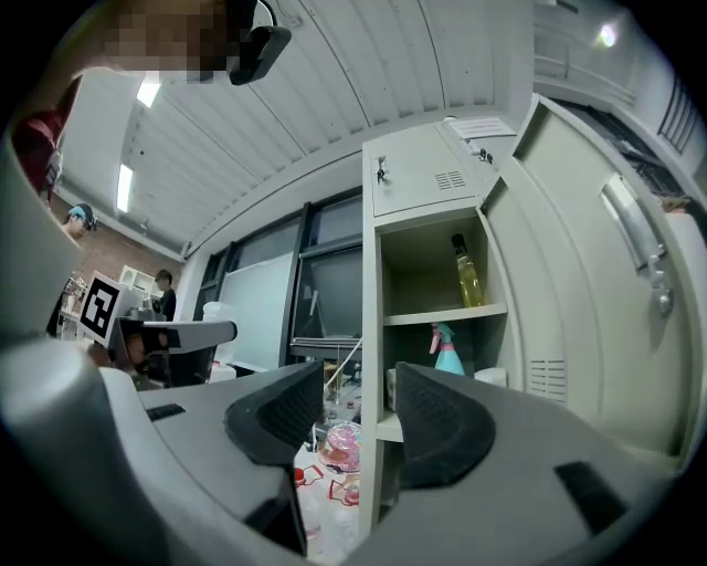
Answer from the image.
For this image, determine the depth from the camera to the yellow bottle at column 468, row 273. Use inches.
13.9

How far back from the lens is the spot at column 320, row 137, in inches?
54.3

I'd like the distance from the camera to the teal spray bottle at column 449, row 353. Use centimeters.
32.7

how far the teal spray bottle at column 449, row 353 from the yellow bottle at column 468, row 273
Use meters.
0.191

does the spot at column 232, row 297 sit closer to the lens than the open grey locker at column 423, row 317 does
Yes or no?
No.

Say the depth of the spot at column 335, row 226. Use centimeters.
172.2

